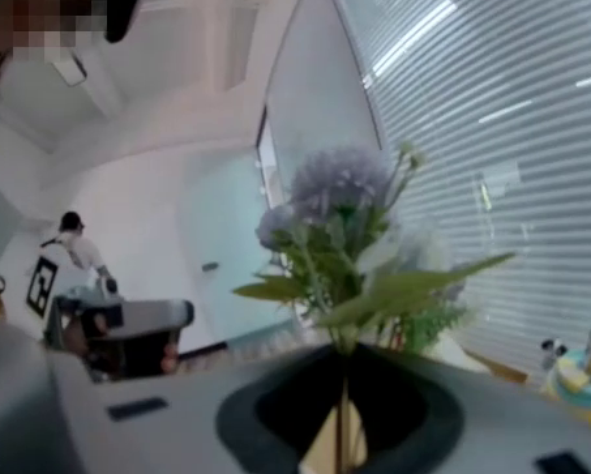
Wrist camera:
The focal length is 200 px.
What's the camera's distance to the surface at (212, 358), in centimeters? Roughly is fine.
211 centimeters
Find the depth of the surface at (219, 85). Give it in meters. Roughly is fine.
2.37 meters
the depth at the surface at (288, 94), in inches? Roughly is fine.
42 inches
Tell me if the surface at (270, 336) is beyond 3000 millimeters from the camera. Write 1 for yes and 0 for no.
0
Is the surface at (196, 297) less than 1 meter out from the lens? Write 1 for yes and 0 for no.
0
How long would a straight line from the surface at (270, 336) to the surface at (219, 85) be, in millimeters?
3354 millimeters
